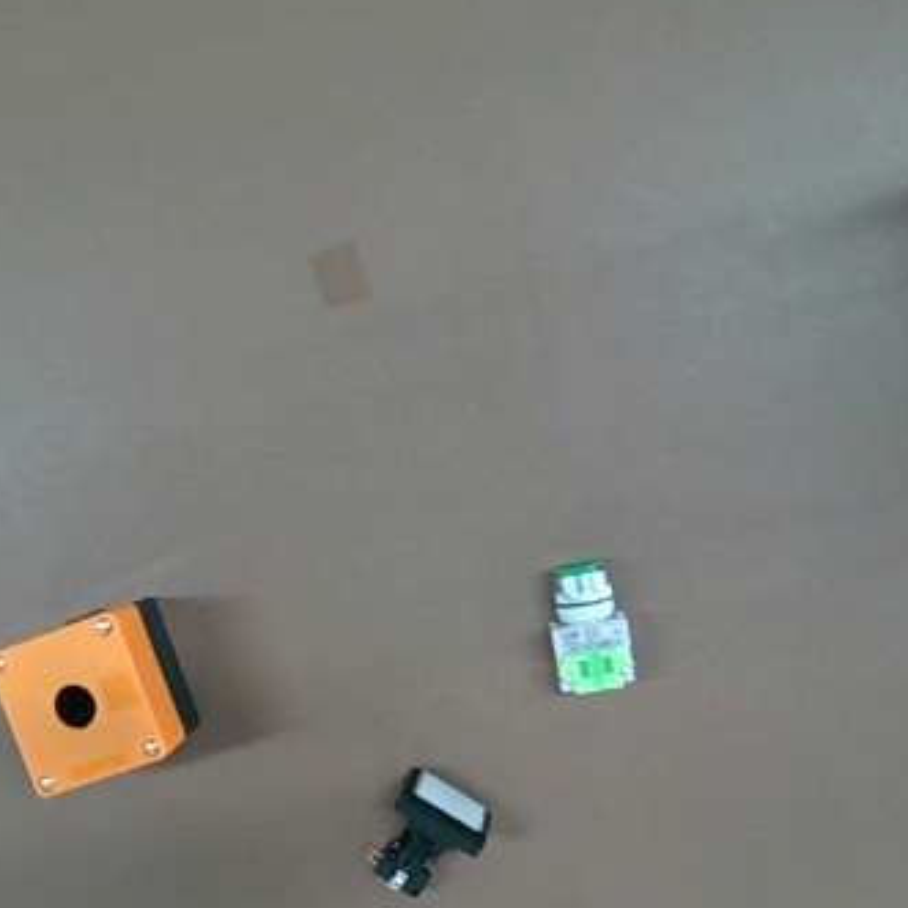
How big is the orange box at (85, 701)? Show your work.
True size ≈ 8.7 cm
Endpoints: (13, 729), (180, 667)
Size in pixels = √((180 − 13)² + (729 − 667)²) = 178 px
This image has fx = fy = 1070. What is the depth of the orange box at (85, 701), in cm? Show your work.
Distance from the camera = focal length × true size ÷ size in pixels = 1070 × 8.7 ÷ 178 = 52.3 cm
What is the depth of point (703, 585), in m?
0.55
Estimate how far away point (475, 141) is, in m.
0.53
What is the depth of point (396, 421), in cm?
54.8
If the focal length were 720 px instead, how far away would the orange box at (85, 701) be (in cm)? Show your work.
Distance from the camera = focal length × true size ÷ size in pixels = 720 × 8.7 ÷ 178 = 35.2 cm
